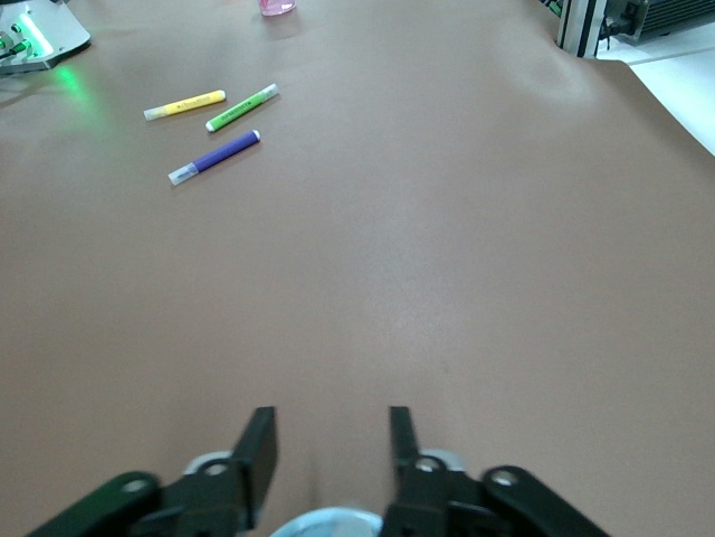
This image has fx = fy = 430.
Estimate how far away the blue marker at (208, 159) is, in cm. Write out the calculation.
Actual size ≈ 12.8 cm
Endpoints: (171, 180), (258, 134)
Size in the image = √((258 − 171)² + (180 − 134)²) = 98 px
Distance = focal length × actual size ÷ size in the image = 430 × 12.8 ÷ 98 = 56.2 cm
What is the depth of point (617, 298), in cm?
34.2
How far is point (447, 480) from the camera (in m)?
0.111
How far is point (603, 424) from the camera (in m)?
0.281
